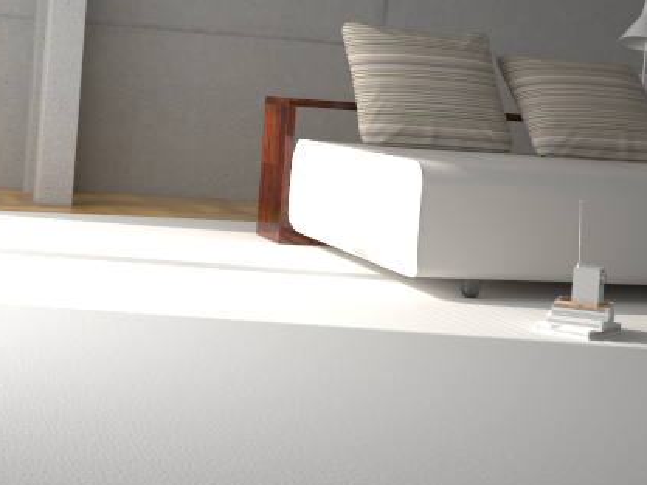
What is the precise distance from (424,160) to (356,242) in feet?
1.90

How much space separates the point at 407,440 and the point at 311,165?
335 centimetres

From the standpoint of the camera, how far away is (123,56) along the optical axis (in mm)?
8762

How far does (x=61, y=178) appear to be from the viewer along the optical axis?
25.6ft

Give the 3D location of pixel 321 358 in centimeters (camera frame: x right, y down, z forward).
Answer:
(-1, 33, 398)

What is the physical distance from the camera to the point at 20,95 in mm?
8583

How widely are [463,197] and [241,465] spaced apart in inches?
103

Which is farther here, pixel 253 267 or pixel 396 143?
pixel 396 143

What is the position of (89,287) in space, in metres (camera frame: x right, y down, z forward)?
(-0.84, 0.16, 4.93)

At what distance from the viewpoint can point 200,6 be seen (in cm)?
888

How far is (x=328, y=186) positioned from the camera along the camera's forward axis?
6.14m

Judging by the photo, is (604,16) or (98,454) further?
(604,16)

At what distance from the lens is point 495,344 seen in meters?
4.44

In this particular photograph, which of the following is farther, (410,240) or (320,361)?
(410,240)

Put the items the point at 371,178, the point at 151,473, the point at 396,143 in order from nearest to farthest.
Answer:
the point at 151,473, the point at 371,178, the point at 396,143

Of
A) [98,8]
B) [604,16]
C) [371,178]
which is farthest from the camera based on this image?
[604,16]

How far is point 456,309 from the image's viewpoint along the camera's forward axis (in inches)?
201

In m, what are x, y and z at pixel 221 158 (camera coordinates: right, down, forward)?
(-0.68, -0.55, 9.06)

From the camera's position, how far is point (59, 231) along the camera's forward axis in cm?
654

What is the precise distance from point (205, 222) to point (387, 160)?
217cm

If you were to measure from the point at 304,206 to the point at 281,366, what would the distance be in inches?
105

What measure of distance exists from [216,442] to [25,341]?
1.09m

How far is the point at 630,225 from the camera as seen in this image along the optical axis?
5509 millimetres
